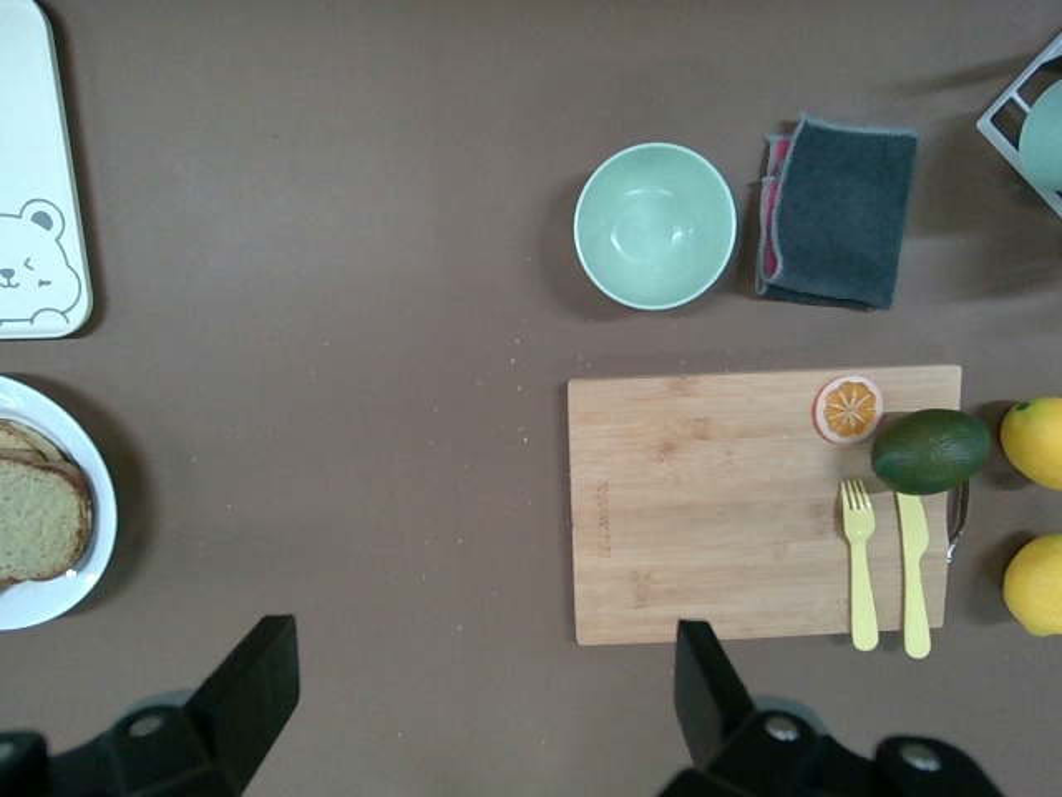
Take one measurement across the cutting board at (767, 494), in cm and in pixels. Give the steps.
Real span ≈ 23.7 cm
Edges: (763, 373), (772, 637)
Apparent span = √((772 - 763)² + (637 - 373)²) = 264 px
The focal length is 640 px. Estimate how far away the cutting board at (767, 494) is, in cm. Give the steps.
Depth = focal length × real span / apparent span = 640 × 23.7 / 264 = 57.5 cm
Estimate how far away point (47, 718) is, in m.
0.594
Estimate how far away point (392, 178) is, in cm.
51.3
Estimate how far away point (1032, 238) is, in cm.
52.0
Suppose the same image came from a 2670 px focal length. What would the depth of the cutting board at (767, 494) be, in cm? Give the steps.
Depth = focal length × real span / apparent span = 2670 × 23.7 / 264 = 239.7 cm
